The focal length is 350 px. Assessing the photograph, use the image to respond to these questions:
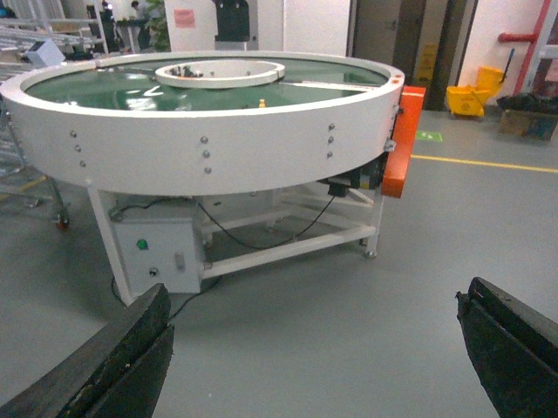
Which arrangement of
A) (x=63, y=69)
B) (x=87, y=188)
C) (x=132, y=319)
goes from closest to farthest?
(x=132, y=319) < (x=87, y=188) < (x=63, y=69)

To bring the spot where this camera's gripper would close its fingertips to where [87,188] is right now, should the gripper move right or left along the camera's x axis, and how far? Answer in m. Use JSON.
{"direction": "left", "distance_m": 0.630}

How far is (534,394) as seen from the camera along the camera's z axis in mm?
76

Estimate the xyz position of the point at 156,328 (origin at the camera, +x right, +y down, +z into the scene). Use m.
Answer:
(-0.033, 0.028, 0.088)

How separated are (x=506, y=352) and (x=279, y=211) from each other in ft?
5.991

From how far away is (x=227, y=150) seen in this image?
997 mm

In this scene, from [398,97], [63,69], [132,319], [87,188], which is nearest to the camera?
[132,319]

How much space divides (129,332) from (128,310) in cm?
2.8

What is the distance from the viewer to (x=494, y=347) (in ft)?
0.310

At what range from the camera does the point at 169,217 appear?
119.4cm

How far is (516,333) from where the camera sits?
0.261 ft

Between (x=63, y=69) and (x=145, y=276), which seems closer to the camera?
(x=145, y=276)

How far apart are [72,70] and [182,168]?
4.057ft

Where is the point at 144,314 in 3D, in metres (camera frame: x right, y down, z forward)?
(-0.033, 0.022, 0.082)

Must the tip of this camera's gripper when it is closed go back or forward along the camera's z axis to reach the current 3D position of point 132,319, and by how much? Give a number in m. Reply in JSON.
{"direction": "back", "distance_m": 0.020}

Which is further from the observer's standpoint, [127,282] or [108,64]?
[108,64]

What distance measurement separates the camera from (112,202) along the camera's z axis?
1185mm

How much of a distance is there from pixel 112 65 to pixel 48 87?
0.599 meters

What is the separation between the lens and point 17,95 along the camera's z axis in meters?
1.156

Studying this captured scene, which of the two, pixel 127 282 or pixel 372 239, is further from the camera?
pixel 372 239

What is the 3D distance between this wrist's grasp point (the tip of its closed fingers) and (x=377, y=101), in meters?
1.205

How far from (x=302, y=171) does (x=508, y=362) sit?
40.82 inches

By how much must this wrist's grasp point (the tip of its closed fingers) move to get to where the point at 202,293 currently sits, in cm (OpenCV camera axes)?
(-38.2, 31.5, 146.5)

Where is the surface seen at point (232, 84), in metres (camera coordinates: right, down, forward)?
(-0.230, -0.562, 1.482)

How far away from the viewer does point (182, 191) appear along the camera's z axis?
1.054 m

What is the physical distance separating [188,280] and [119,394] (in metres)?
1.286

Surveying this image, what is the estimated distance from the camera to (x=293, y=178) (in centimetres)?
110.1
